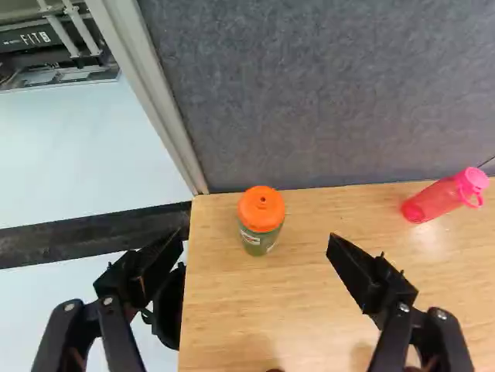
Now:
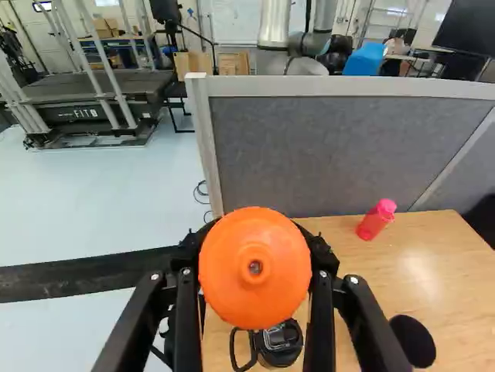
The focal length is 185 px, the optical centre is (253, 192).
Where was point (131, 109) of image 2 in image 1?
[89, 27]
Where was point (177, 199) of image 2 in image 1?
[161, 149]
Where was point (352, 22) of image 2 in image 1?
out of view
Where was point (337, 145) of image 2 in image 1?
[424, 57]
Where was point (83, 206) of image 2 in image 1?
[54, 159]
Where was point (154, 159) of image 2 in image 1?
[129, 97]
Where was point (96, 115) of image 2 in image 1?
[48, 39]
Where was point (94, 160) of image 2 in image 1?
[59, 100]
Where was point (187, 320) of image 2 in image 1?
on the gripper
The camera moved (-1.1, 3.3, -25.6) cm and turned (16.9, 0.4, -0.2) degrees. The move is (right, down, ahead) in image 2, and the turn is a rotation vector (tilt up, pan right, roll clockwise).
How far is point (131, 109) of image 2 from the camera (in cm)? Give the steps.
In image 1: (89, 27)
Lens distortion: too large to triangulate
Depth by eye ≈ 207.1 cm
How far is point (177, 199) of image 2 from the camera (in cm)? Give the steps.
In image 1: (161, 149)
Lens distortion: small
Without the rotation = (161, 149) rotated by (-16.9, -0.4, 0.2) degrees = (162, 204)
Disparity in x = 162 - 177 = -15 px
Pixels from centre = 162 - 253 = -91 px
Depth = (focal length * move right - pixels from centre * move ahead) / disparity = (185 * (-1.1) - (-91) * (-25.6)) / (-15) = (-203.5 - 2329.6) / (-15) = -2533.1 / (-15) = 168.9 cm
